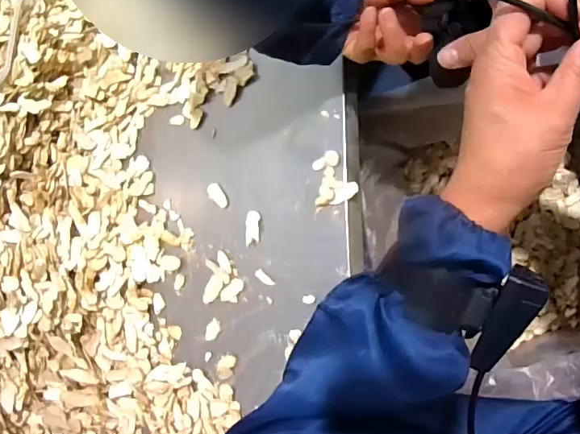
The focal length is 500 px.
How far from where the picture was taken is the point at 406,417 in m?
0.25

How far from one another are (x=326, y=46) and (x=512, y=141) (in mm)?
237

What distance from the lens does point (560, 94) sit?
238 millimetres

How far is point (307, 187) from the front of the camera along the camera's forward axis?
519 millimetres

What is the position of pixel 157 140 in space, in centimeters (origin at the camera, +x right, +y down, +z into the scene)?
(-17.9, -9.6, 63.7)

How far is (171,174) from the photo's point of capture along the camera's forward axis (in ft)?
2.03

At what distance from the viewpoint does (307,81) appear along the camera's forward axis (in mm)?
527

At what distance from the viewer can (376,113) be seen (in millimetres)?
670

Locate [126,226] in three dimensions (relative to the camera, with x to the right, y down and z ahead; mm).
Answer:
(-219, 17, 636)

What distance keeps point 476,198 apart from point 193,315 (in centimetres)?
41.2

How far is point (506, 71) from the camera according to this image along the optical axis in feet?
0.80

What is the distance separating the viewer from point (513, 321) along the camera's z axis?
0.28 m

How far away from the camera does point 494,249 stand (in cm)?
25.0

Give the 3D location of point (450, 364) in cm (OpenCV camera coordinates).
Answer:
(8.8, 8.6, 26.6)
